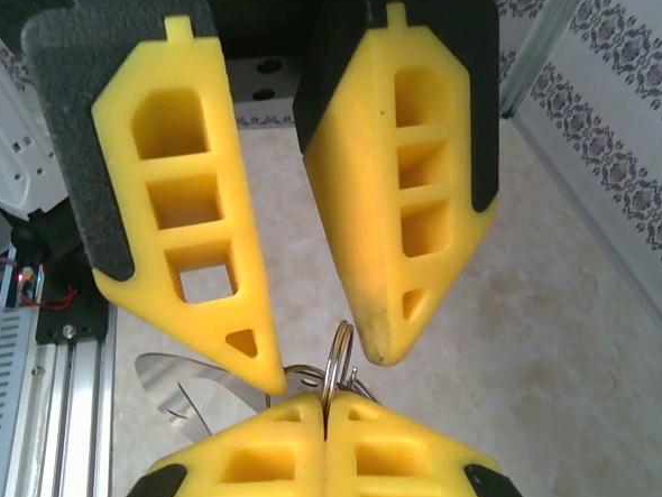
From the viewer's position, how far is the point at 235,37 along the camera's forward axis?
0.328ft

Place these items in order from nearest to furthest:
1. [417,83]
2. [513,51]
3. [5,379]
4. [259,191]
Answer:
[417,83] < [5,379] < [259,191] < [513,51]

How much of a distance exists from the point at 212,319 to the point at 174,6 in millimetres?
49

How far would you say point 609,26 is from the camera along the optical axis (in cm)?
68.7

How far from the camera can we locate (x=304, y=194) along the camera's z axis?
2.193ft

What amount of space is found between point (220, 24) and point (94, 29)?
0.128 feet

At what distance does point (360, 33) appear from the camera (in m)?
0.076

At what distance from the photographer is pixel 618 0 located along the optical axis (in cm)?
66.9

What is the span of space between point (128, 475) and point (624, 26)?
880mm

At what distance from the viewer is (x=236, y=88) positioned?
0.395 ft

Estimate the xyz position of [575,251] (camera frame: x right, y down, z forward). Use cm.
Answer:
(37.6, 0.5, 68.1)

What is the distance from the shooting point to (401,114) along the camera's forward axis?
89 mm

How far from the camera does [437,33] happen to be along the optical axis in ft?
0.252

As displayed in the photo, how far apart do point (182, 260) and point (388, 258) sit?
0.123 feet

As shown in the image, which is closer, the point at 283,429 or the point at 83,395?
the point at 283,429

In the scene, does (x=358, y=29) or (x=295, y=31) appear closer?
(x=358, y=29)

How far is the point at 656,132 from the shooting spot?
63.7cm

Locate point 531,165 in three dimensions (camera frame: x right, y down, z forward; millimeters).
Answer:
(358, -149, 791)

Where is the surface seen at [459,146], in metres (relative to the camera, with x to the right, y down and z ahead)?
(0.024, -0.019, 0.083)

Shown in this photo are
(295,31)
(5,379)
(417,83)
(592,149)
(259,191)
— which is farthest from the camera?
(592,149)

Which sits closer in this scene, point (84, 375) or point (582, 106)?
point (84, 375)

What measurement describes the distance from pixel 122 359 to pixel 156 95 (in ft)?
1.592

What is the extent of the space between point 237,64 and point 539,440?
53.8 centimetres
